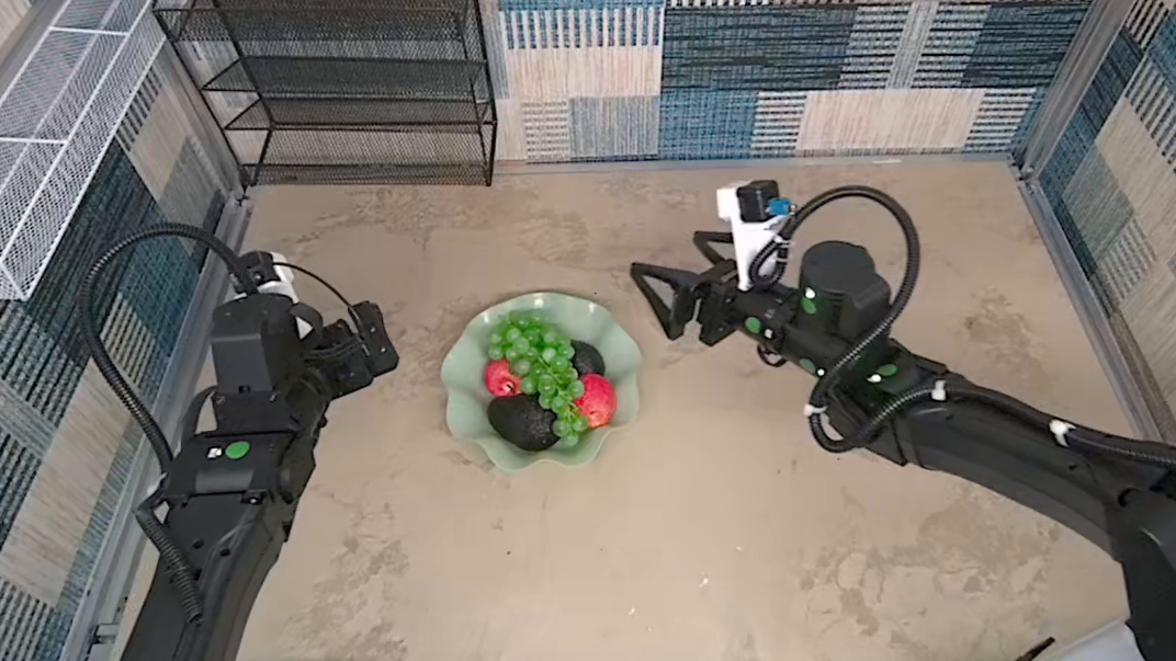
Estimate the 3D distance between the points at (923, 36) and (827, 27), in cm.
13.3
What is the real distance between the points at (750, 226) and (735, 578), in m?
0.39
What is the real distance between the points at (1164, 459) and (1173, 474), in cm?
1.3
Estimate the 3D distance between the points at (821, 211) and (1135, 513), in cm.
32.1
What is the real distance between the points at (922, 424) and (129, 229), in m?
0.91
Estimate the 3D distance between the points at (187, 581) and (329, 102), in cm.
80.9
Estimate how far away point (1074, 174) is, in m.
1.18
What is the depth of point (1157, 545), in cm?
44.1
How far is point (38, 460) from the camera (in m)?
0.84
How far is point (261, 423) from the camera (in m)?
0.60
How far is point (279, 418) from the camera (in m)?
0.60
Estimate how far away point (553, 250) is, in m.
1.14
